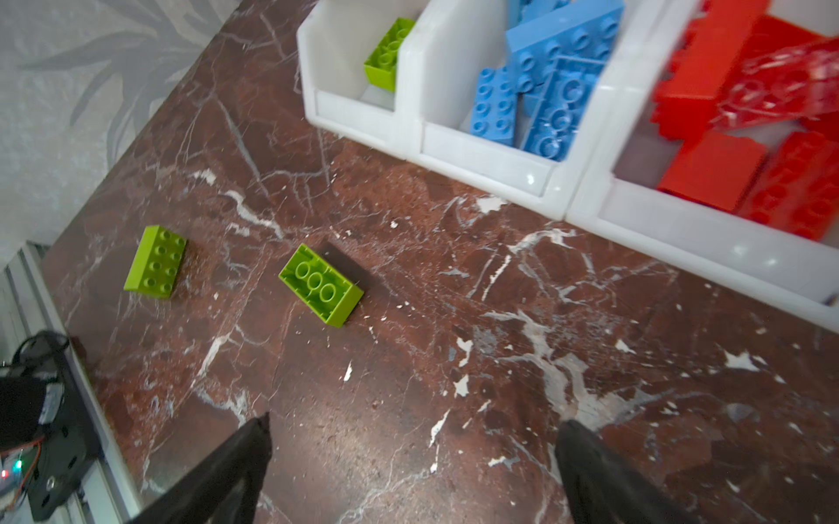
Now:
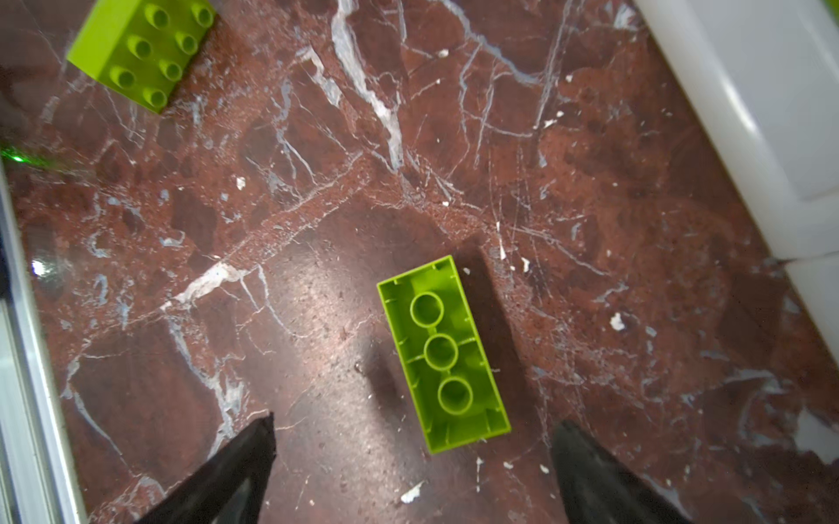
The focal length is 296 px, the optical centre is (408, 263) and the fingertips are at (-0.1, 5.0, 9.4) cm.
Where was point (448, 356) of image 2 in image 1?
[318, 281]
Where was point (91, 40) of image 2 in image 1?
[133, 274]
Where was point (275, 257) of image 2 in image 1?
[242, 315]
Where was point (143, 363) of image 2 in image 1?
[187, 426]
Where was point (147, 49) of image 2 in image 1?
[158, 266]
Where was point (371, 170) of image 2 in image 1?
[271, 246]
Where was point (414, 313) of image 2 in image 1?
[298, 274]
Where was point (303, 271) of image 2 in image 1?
[256, 309]
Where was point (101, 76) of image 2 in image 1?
[139, 286]
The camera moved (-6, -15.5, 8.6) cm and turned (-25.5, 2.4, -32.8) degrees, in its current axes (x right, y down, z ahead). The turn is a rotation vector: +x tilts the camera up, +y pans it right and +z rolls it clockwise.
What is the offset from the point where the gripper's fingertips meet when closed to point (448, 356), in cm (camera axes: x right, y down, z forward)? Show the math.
Match in image 1: (318, 281)
Lens distortion: small
Without the rotation = (318, 281) rotated by (25.5, -2.4, 32.8) degrees = (339, 85)
Disparity in y = 85 - 356 = -271 px
Pixels from centre = 85 - 263 = -178 px
Depth = (focal length * move down - pixels from centre * move ahead) / disparity = (296 * (-15.5) - (-178) * 8.6) / (-271) = (-4588 - (-1530.8)) / (-271) = -3057.2 / (-271) = 11.3 cm
Right of the camera: about 1.5 cm
Down from the camera: about 3.3 cm
From the fingertips = (right, down, depth) - fingertips = (1.5, 3.3, 11.3) - (-0.1, 5.0, 9.4) = (1.6, -1.7, 1.9) cm
Would the fingertips close on that exact spot? no
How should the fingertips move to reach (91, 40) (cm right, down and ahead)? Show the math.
Match in image 1: (133, 274)
Lens distortion: small, but non-square pixels can throw off triangulation
Depth: about 13.8 cm
Right of the camera: about -14.8 cm
Down from the camera: about -9.8 cm
From the fingertips = (right, down, depth) - fingertips = (-14.8, -9.8, 13.8) - (-0.1, 5.0, 9.4) = (-14.7, -14.8, 4.4) cm
Would the fingertips close on that exact spot? no
